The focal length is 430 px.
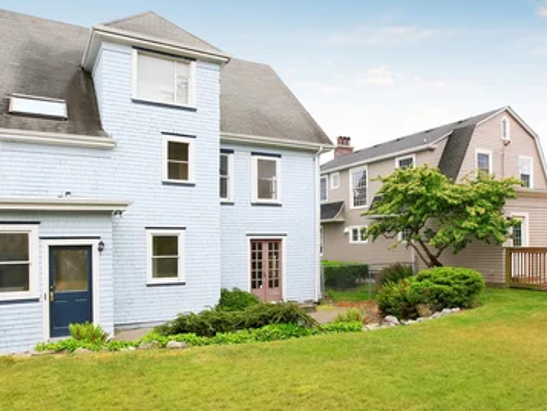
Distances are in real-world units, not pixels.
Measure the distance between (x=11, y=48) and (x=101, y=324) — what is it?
939 centimetres

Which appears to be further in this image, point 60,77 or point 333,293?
point 333,293

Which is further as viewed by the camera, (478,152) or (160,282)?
(478,152)

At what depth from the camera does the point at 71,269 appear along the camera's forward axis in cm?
1006

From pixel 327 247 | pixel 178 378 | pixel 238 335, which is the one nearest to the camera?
pixel 178 378

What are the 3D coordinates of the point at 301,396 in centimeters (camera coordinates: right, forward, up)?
(34, 514, -239)

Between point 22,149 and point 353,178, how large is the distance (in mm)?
17060

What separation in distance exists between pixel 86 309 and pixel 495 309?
410 inches

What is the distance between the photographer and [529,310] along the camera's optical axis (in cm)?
1080

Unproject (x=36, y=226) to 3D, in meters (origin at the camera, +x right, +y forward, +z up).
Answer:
(-5.45, 9.68, -0.50)

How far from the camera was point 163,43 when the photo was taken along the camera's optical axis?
12.6m

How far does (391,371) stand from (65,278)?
7.75 metres

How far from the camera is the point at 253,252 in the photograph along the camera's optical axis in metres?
15.0

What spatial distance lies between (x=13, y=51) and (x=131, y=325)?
926 cm

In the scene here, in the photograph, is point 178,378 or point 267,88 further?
point 267,88

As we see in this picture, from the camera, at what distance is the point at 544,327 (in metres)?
9.22

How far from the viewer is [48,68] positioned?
44.2 feet

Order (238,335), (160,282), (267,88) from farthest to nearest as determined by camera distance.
(267,88), (160,282), (238,335)

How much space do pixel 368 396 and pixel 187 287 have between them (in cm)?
823

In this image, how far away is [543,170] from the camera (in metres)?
21.2

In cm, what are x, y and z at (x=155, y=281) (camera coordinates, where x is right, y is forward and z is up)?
(-338, 1200, -220)

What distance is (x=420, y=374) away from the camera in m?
6.02

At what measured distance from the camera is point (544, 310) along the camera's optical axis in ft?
35.2
